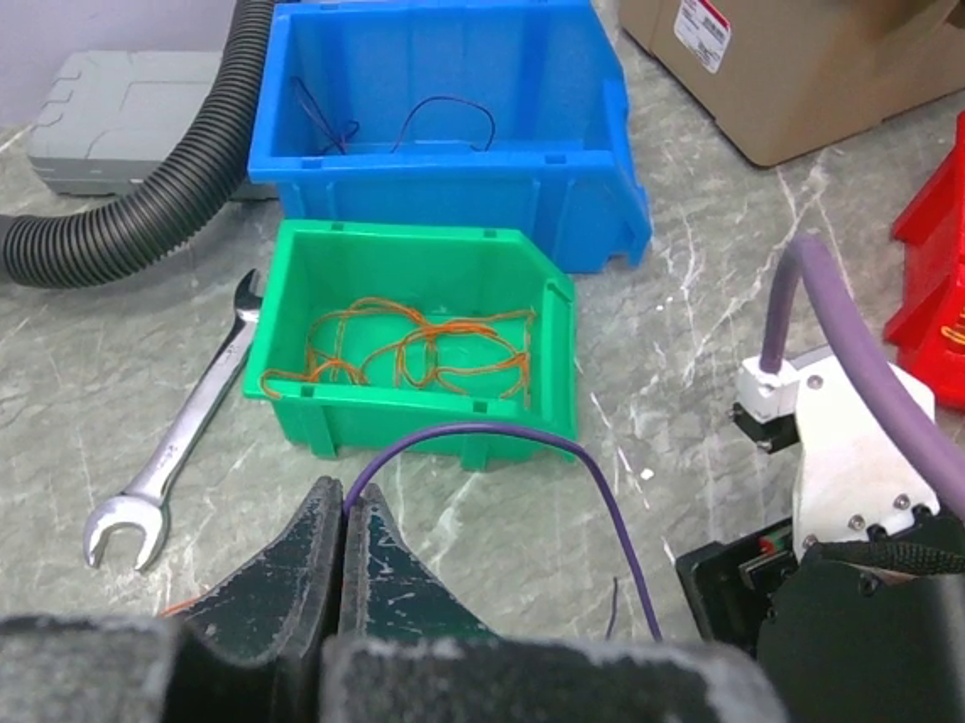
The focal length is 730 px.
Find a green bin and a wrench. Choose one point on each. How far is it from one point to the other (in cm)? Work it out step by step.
Green bin: at (457, 271), depth ≈ 44.4 cm
Wrench: at (134, 507), depth ≈ 43.1 cm
Gap in the image plane ≈ 23.9 cm
Depth gap = 44.4 - 43.1 = 1.3 cm
Distance = √(gap in the image plane² + depth gap²) = √(23.9² + 1.3²) = 23.9 cm
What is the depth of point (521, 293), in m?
0.454
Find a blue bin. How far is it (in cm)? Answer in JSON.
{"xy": [441, 114], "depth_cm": 53.8}
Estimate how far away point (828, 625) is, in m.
0.185
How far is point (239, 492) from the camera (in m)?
0.439
